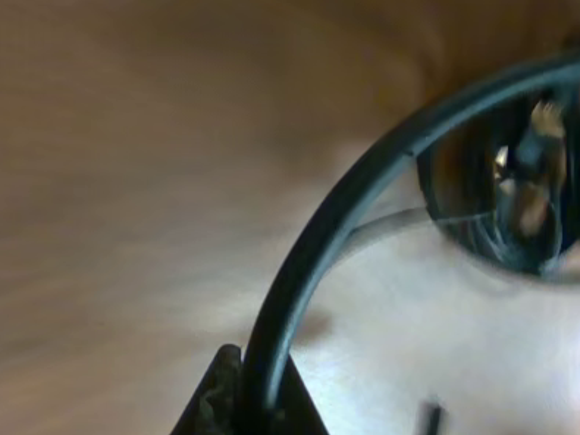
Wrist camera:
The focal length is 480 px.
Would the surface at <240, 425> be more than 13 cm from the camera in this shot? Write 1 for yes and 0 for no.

0

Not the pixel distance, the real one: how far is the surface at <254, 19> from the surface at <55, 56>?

6.6 cm

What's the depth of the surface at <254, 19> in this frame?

15.8 cm

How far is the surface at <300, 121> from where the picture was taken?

17.9 cm

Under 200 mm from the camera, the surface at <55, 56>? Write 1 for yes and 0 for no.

1

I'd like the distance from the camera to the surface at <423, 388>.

27.3 cm

